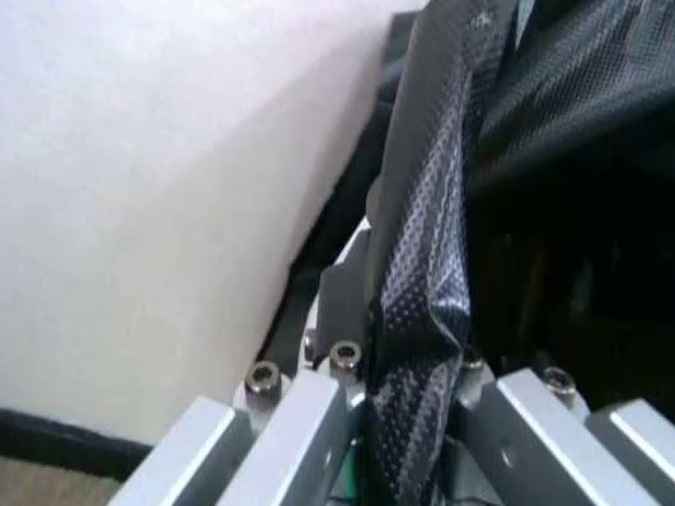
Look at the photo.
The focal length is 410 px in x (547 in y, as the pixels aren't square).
**Question:** What's farther from the viewpoint: the spot at (181, 324) or the spot at (56, 92)?
**Answer:** the spot at (181, 324)

**Question:** Along the viewing direction, how far away is the spot at (342, 219)?
**Answer:** ~30.5 cm

**Question:** Please tell me the depth of the spot at (167, 120) as seen from the camera.
**Answer:** ~32.8 cm

